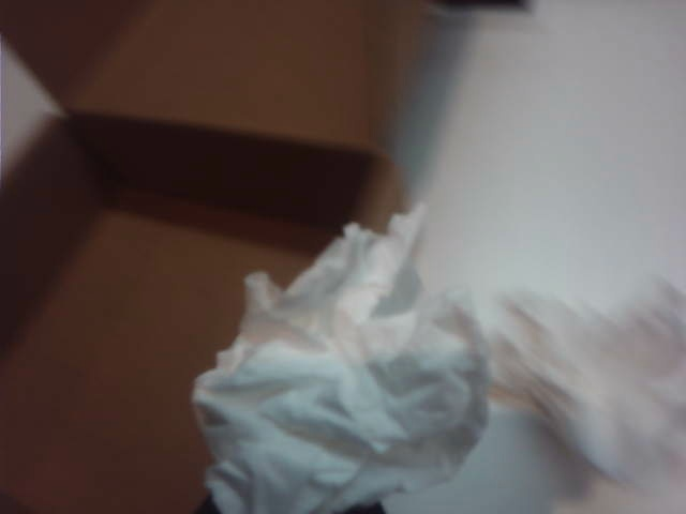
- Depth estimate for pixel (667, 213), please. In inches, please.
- Around 9.1 inches
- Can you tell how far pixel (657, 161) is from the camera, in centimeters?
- Around 24.7 centimeters
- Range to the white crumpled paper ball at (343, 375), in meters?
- Around 0.080 meters
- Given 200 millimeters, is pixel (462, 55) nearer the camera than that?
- No
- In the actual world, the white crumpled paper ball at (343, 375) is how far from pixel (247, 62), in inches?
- Around 9.1 inches
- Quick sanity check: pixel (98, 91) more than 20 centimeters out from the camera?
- Yes
